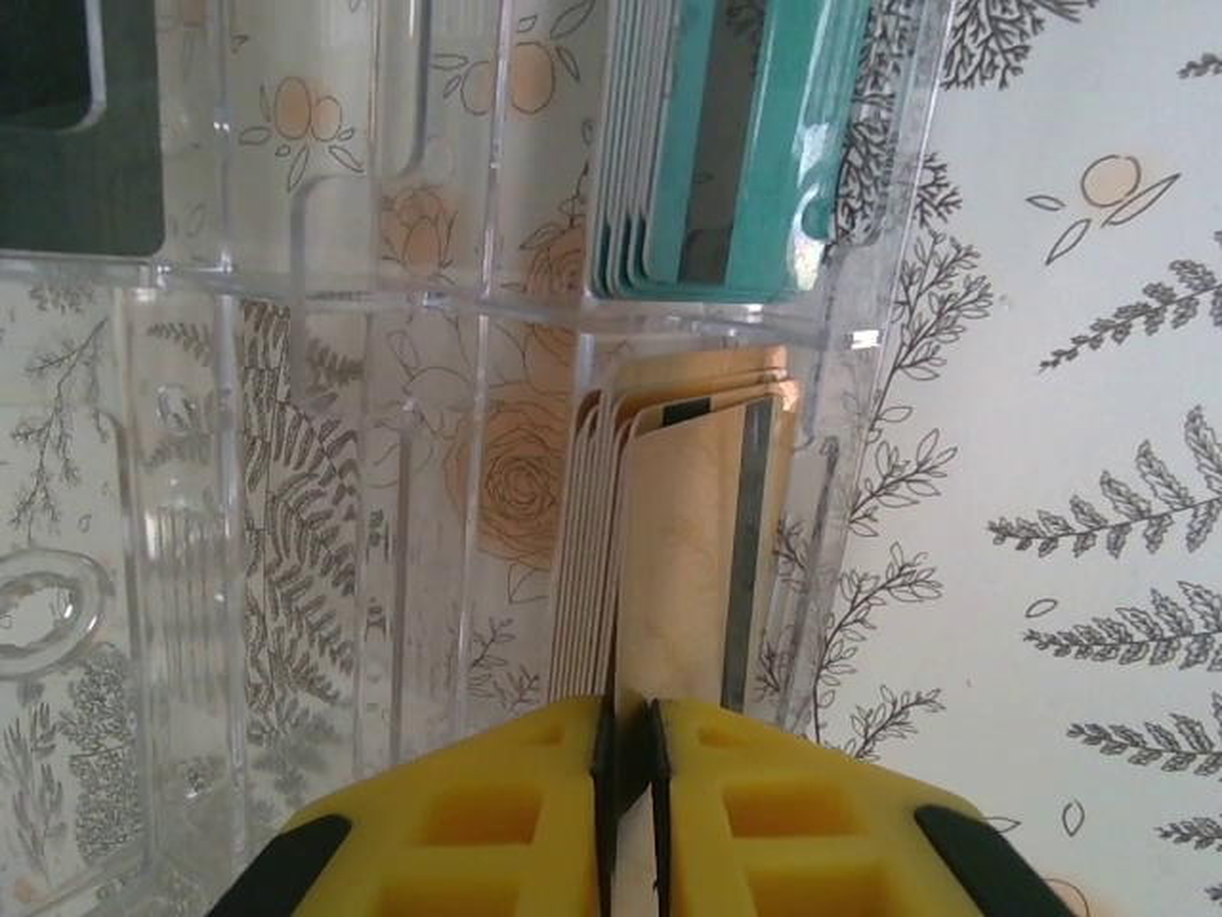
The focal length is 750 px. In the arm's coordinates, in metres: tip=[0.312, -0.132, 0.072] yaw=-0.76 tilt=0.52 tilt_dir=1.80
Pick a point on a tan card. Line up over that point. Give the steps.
Tan card: at (678, 553)
Spot straight below the gripper: (631, 732)
Offset right in the image ≈ 0.001 m
Offset up in the image ≈ 0.020 m
Image right, in the arm's axes = (cos(yaw), sin(yaw)) = (cos(-0.76), sin(-0.76)) = (0.725, -0.689)
Image up, in the arm's axes = (-sin(yaw), cos(yaw)) = (0.689, 0.725)
Move = offset right × image right + offset up × image up = 0.001 × (0.725, -0.689) + 0.020 × (0.689, 0.725) = (0.015, 0.014) m
Goal = tip + move = (0.312, -0.132) + (0.015, 0.014) = (0.327, -0.118) m
Length of the move = √(0.015² + 0.014²) = 0.021 m
Lined up to begin with (within 0.02 m)? 0.021 ≥ 0.02, so no
